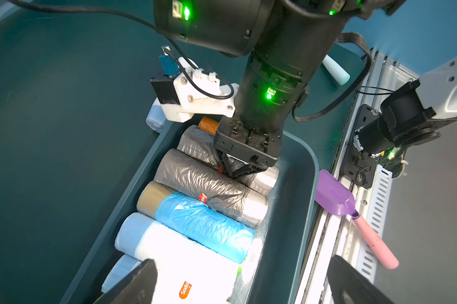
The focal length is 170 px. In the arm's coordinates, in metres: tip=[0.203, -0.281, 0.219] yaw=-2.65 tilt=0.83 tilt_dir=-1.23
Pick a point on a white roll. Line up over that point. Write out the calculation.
White roll: pixel (188, 265)
Where the gripper would land: (224, 244)
Error right in the image ≈ -0.041 m
Error up in the image ≈ -0.021 m
Image right, in the arm's axes = (cos(yaw), sin(yaw)) = (cos(-2.65), sin(-2.65)) = (-0.882, -0.472)
Image up, in the arm's axes = (-sin(yaw), cos(yaw)) = (0.472, -0.882)
Move = error right · image right + error up · image up = -0.041 · (-0.882, -0.472) + (-0.021) · (0.472, -0.882) = (0.026, 0.038) m
Goal = tip + move = (0.203, -0.281) + (0.026, 0.038) = (0.229, -0.243) m
Length of the move = √(0.026² + 0.038²) = 0.046 m
Lined up already (within 0.02 m)? 0.046 ≥ 0.02, so no
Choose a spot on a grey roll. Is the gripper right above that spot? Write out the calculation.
Grey roll: pixel (181, 172)
Where the gripper would land: (224, 244)
Error right in the image ≈ -0.057 m
Error up in the image ≈ 0.079 m
Image right, in the arm's axes = (cos(yaw), sin(yaw)) = (cos(-2.65), sin(-2.65)) = (-0.882, -0.472)
Image up, in the arm's axes = (-sin(yaw), cos(yaw)) = (0.472, -0.882)
Move = error right · image right + error up · image up = -0.057 · (-0.882, -0.472) + 0.079 · (0.472, -0.882) = (0.088, -0.043) m
Goal = tip + move = (0.203, -0.281) + (0.088, -0.043) = (0.291, -0.324) m
Length of the move = √(0.088² + (-0.043)²) = 0.098 m
Lined up (within 0.02 m)? 0.098 ≥ 0.02, so no
